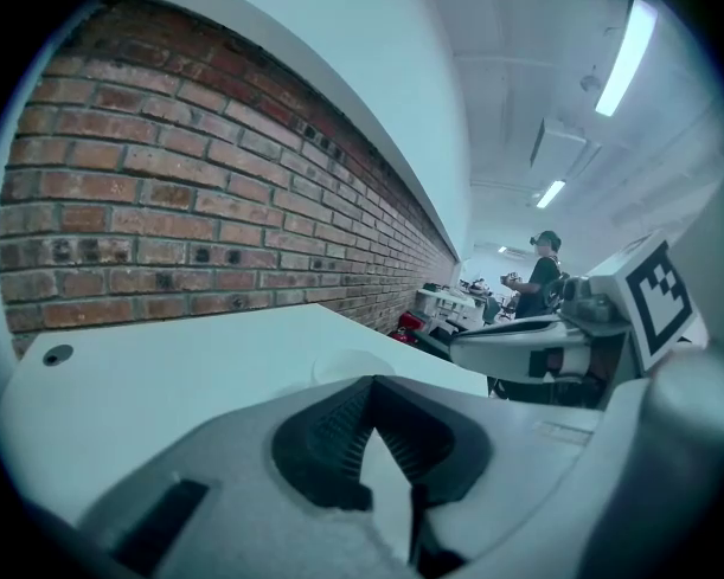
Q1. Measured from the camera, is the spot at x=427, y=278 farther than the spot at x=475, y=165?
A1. no

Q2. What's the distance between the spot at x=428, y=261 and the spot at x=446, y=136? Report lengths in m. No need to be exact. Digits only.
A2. 1.2

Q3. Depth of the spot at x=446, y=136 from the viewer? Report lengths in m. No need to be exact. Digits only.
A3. 1.1

